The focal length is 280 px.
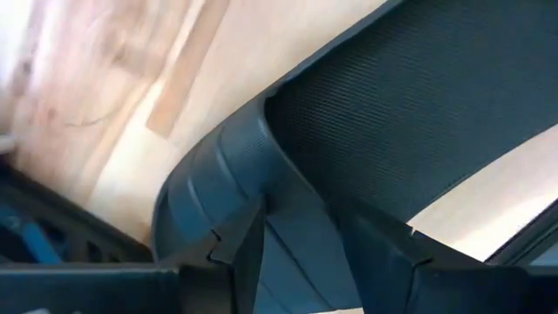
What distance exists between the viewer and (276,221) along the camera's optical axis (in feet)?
0.360

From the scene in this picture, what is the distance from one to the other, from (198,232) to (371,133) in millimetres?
89

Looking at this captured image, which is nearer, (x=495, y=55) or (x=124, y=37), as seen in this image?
(x=495, y=55)

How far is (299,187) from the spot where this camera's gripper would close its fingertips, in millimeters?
12

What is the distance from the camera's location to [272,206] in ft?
0.354

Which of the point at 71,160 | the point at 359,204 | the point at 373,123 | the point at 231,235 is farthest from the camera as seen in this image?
the point at 71,160

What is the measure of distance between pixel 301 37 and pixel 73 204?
0.175 meters

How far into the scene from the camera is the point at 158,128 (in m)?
0.164

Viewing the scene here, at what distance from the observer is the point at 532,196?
0.148 meters

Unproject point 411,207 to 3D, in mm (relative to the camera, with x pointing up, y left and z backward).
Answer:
(-22, -61, -132)

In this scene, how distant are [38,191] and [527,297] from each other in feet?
0.756

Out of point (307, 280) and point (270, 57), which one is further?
point (270, 57)

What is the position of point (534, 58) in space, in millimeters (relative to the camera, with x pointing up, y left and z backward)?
(40, -101, -111)

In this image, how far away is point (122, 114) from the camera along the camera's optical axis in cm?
16.3

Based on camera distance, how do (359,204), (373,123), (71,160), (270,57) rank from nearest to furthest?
(359,204), (373,123), (270,57), (71,160)

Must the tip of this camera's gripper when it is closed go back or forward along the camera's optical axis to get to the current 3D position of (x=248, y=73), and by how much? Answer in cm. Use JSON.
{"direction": "forward", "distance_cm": 3.9}

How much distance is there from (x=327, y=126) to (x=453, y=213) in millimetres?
98

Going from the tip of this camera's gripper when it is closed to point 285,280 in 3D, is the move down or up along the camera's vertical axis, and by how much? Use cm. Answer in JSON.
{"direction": "down", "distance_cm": 3.3}

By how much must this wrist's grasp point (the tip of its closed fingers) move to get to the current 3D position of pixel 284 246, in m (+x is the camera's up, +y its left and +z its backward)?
(-0.016, 0.009, -0.004)

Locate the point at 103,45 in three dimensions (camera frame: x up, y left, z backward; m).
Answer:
(0.061, 0.096, -0.151)

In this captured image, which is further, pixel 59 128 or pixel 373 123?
pixel 59 128

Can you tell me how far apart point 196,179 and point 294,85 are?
5.7 centimetres

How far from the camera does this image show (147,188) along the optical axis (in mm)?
179

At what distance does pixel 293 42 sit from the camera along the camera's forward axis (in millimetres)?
141

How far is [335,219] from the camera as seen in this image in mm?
106

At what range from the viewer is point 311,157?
120 millimetres

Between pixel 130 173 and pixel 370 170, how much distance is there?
0.473 feet
